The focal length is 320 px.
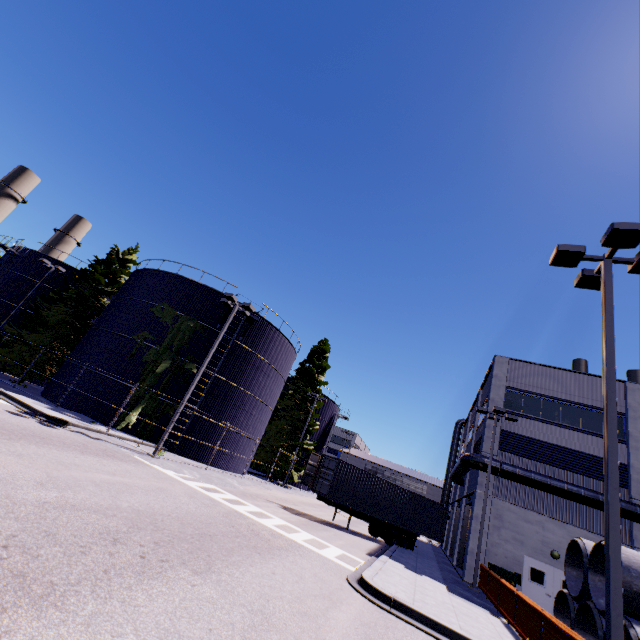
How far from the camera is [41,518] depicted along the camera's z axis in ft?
18.7

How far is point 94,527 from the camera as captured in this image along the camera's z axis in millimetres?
6207

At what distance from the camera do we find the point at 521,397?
923 inches

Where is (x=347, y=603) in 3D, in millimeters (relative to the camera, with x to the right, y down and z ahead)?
(669, 6901, 7789)

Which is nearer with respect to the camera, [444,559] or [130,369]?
[130,369]

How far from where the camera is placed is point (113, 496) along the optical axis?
848 centimetres

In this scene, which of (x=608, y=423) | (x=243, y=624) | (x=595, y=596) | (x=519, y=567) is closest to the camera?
(x=243, y=624)

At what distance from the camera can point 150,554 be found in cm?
605

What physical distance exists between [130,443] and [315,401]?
70.1 feet

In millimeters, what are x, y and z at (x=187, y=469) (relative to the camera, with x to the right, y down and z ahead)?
(-7343, 8285, 17734)

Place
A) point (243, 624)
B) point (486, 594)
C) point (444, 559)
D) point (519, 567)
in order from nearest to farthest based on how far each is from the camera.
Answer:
point (243, 624) → point (486, 594) → point (519, 567) → point (444, 559)

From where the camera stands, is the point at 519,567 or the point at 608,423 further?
the point at 519,567

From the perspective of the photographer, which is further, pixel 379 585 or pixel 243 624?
pixel 379 585

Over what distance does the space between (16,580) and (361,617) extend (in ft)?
22.2

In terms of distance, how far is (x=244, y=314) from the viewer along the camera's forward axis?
2209 cm

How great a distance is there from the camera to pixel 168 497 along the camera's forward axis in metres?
10.7

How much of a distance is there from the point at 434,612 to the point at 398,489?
14.5 metres

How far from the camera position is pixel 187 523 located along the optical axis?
8805mm

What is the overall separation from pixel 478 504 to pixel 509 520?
185 cm

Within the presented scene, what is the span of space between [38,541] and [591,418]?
28413mm

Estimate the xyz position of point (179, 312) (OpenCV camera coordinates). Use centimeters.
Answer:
(-1105, -59, 2517)

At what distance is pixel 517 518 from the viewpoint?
19922mm

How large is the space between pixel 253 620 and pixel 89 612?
8.46 feet
